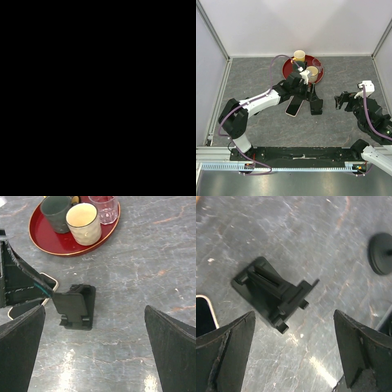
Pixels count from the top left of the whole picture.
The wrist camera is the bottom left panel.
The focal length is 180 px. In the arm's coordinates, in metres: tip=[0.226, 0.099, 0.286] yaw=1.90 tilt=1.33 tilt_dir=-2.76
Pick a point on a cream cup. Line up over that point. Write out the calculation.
Cream cup: pixel (83, 221)
Where the gripper would land: (119, 347)
Gap right in the picture ≈ -0.070 m
Gap up in the picture ≈ 0.304 m
Picture right, in the arm's axes = (cos(yaw), sin(yaw)) = (cos(1.90), sin(1.90)) = (-0.323, 0.946)
Picture up, in the arm's axes = (-sin(yaw), cos(yaw)) = (-0.946, -0.323)
Move = gap right × picture right + gap up × picture up = -0.070 × (-0.323, 0.946) + 0.304 × (-0.946, -0.323) = (-0.265, -0.164) m
Target = tip + move = (0.226, 0.099) + (-0.265, -0.164) = (-0.039, -0.065) m
Distance to move = √((-0.265)² + (-0.164)²) = 0.312 m
Lined up before the move (within 0.02 m)? 0.312 ≥ 0.02, so no
